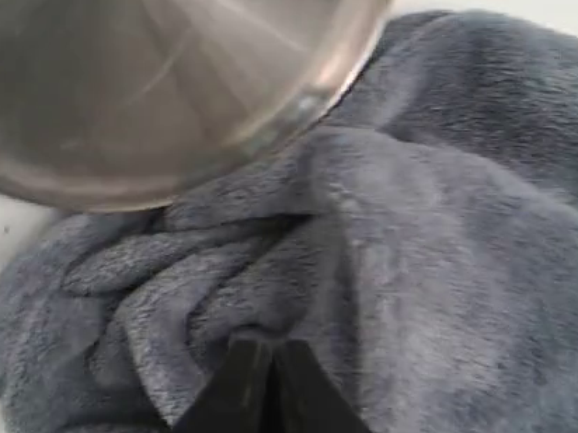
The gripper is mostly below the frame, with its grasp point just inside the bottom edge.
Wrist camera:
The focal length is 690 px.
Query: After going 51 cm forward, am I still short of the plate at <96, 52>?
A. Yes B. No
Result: B
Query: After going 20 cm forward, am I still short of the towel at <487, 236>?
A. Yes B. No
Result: B
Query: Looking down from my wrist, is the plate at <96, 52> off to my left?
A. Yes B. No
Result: A
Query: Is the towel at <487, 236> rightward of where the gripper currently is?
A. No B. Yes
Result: B
